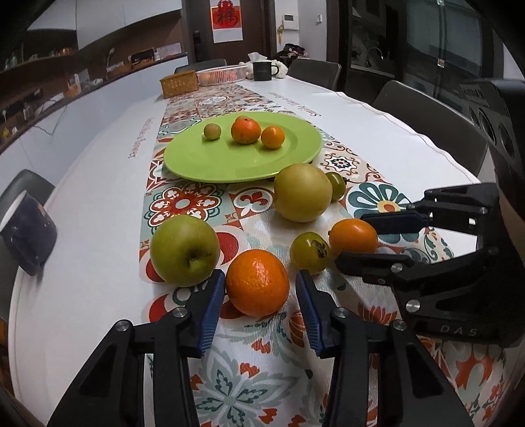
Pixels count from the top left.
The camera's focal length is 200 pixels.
If the white basket at <223, 75> were picked up and set down at the large yellow-green pear, it would have traveled across the image to the right.
For the wicker box at <178, 85> to get to the black mug, it must be dragged across the image to the right.
To place the large yellow-green pear at the green apple, the robot would have to move it horizontally to the left in the image.
Vertical direction of the white basket at <223, 75> from the green apple in the frame: up
The orange at <257, 282> reaches the wicker box at <178, 85> after moving, by the camera's directions, 13.4 inches to the left, 23.9 inches up and 21.7 inches forward.
Considering only the image's vertical axis, the way the large yellow-green pear lies from the white basket at <223, 75> is down.
